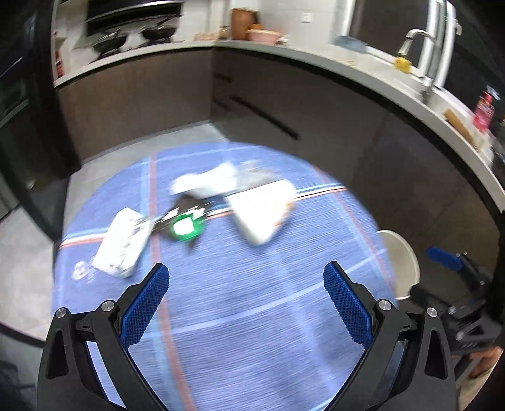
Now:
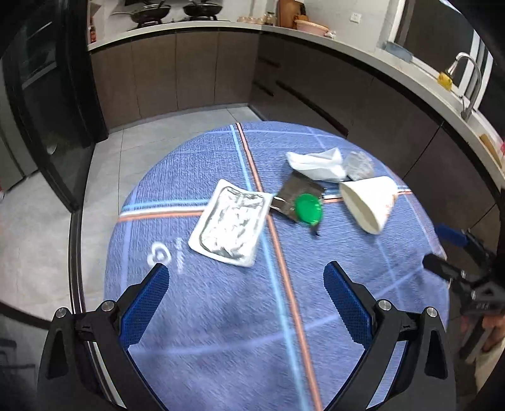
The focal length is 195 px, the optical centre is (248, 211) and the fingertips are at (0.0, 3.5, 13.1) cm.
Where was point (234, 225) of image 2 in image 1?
[121, 246]
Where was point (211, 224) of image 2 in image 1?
[108, 247]
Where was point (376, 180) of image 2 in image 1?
[265, 186]
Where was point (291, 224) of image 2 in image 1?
[173, 242]
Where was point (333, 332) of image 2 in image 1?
[200, 337]
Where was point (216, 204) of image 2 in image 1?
[114, 230]
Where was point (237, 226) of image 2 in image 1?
[123, 247]
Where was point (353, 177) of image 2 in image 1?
[240, 188]
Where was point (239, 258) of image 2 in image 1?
[123, 273]
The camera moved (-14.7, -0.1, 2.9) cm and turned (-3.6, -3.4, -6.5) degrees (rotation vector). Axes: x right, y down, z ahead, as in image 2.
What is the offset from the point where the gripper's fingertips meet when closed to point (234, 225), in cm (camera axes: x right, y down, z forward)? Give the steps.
Same point in image 1: (121, 246)
Lens distortion: too large to triangulate
Depth by eye ≈ 20.8 cm
Right of the camera = (x - centre x) * depth / focal length = (234 - 248) * 20.8 / 195 = -1.5 cm
Down from the camera = (y - centre y) * depth / focal length = (225 - 211) * 20.8 / 195 = 1.5 cm
Offset = (right, down, depth) - fingertips = (-1.5, 1.5, 20.8) - (0.0, 3.5, 13.1) = (-1.5, -2.0, 7.7) cm
If I closed now, would that point be between the fingertips? no
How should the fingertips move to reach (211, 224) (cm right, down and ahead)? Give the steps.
Same point in image 1: (108, 247)
Lens distortion: too large to triangulate
Depth by eye ≈ 20.6 cm
Right of the camera = (x - centre x) * depth / focal length = (211 - 248) * 20.6 / 195 = -3.9 cm
Down from the camera = (y - centre y) * depth / focal length = (224 - 211) * 20.6 / 195 = 1.4 cm
Offset = (right, down, depth) - fingertips = (-3.9, 1.4, 20.6) - (0.0, 3.5, 13.1) = (-3.9, -2.1, 7.5) cm
If I closed now, would that point be between the fingertips? no
